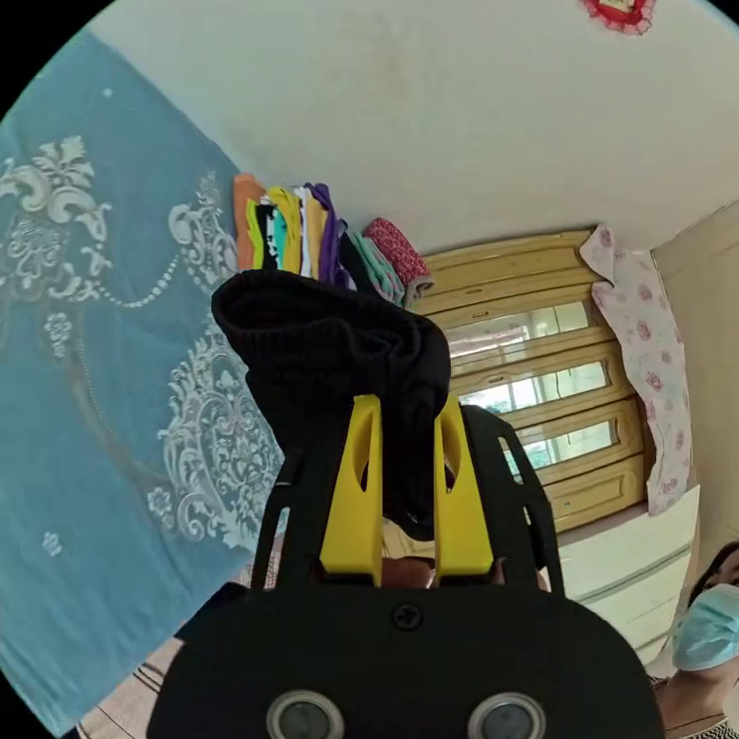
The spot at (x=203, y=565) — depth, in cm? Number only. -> 38.6
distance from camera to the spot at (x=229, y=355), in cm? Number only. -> 68.5
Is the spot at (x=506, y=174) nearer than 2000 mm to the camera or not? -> Yes.
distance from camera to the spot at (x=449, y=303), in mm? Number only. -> 1827
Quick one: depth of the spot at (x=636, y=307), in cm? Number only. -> 155.0
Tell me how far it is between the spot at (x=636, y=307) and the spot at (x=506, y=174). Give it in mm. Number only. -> 1522
